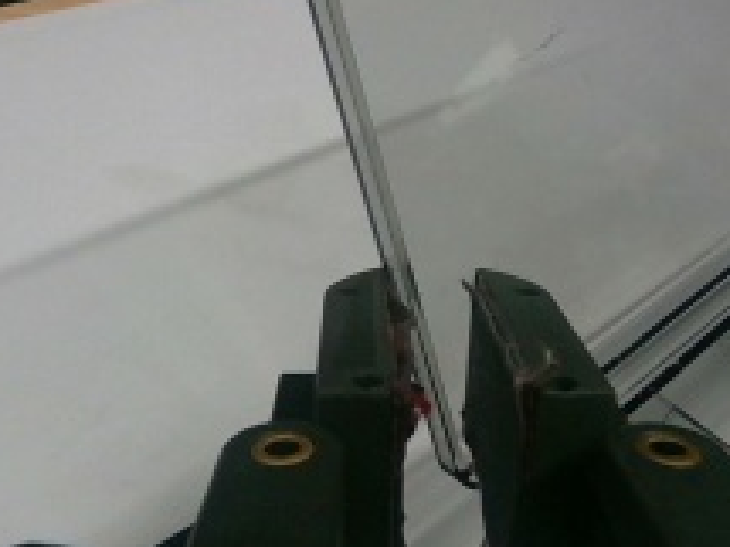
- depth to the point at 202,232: 0.214 meters
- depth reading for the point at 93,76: 0.273 meters
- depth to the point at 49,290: 0.191 meters
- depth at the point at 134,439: 0.160 meters
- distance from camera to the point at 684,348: 0.129 meters
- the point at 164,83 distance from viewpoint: 0.275 meters
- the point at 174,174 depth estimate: 0.233 meters
